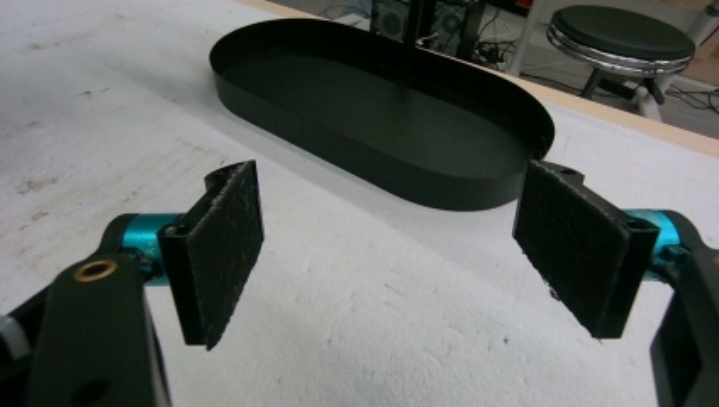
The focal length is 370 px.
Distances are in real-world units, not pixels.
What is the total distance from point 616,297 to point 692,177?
0.303 metres

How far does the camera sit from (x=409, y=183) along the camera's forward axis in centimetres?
23.8

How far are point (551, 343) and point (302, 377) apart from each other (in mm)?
124

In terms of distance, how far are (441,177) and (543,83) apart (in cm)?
181.9

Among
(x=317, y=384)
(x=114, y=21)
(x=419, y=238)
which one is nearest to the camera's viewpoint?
(x=317, y=384)

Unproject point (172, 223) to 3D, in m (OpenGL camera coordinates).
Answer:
(-0.040, -0.004, -0.078)

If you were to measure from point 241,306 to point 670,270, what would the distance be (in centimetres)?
17.1

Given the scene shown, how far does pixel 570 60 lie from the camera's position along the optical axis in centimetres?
196.0

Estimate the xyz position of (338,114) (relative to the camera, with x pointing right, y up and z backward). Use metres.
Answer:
(-0.018, 0.075, -0.314)

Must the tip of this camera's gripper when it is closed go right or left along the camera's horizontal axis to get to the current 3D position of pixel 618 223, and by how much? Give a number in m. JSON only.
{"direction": "right", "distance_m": 0.043}

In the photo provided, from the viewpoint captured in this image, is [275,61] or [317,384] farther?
[275,61]

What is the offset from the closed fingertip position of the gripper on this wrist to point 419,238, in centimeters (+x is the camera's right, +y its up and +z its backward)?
(2.8, -1.5, -11.3)

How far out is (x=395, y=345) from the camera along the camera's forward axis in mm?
178

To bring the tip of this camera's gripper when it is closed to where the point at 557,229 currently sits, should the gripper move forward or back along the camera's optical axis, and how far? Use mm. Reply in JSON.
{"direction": "back", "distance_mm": 21}

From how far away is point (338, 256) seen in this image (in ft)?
0.695

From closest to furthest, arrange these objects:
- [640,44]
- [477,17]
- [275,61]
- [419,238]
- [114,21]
[419,238], [275,61], [114,21], [640,44], [477,17]

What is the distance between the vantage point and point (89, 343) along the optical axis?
0.052 m

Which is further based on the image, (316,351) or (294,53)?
(294,53)

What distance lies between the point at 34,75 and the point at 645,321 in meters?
0.496

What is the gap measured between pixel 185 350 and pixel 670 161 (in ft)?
1.233

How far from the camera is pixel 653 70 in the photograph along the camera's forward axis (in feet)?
2.604

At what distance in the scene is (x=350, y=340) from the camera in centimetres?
17.8

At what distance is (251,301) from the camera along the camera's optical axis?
7.44 inches

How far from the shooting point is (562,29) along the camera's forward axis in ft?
2.901

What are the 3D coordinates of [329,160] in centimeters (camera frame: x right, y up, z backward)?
(-2.1, 3.1, -26.6)

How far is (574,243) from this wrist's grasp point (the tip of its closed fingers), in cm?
4.9

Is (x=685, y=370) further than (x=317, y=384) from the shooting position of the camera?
No
